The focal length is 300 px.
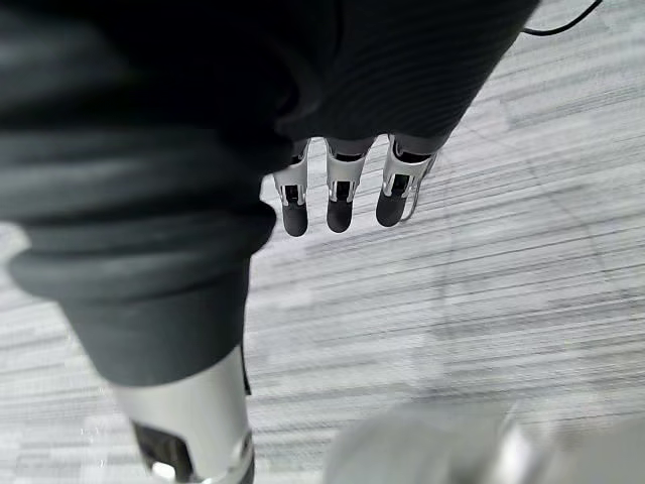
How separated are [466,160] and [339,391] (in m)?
0.475

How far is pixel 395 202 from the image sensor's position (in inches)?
6.32

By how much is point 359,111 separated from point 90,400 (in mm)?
878

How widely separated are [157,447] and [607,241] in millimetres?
620

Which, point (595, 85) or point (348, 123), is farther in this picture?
point (595, 85)

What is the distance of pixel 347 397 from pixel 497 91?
63.6cm

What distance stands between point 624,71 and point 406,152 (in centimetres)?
71.7

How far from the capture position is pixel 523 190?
518mm

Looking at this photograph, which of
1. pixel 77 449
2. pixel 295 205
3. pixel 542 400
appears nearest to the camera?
pixel 295 205

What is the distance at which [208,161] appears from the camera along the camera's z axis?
46 millimetres

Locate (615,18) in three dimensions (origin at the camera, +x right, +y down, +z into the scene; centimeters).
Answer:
(58.1, -45.5, 55.4)

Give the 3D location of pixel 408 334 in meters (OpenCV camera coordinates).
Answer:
(0.157, 0.131, 0.503)

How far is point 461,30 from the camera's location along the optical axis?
5.7 cm

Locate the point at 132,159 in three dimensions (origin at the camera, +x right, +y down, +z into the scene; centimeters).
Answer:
(-2.4, -1.3, 4.1)

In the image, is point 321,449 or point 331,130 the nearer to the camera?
point 331,130

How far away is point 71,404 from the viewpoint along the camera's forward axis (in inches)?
27.43

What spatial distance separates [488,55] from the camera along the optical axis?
66 mm

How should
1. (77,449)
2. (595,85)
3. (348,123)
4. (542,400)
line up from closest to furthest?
(348,123)
(542,400)
(595,85)
(77,449)

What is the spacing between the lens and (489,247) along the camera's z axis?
19.96 inches

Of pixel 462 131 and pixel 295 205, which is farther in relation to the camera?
pixel 462 131

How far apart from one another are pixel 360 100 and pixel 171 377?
0.231ft

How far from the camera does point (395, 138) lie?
11.4 cm

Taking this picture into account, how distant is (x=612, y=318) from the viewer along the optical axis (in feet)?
1.390
